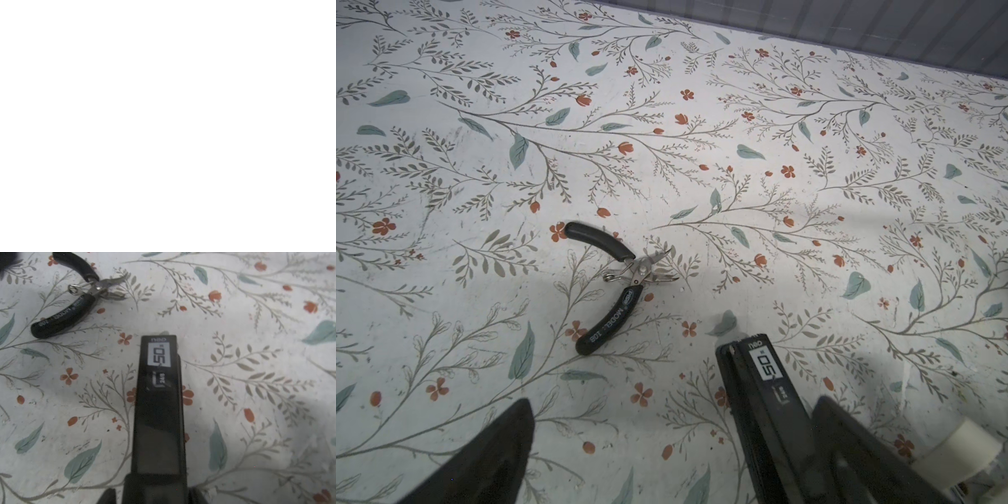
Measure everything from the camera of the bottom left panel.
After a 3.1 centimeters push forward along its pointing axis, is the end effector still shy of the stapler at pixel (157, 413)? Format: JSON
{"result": false}

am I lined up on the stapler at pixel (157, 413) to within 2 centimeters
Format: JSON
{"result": false}

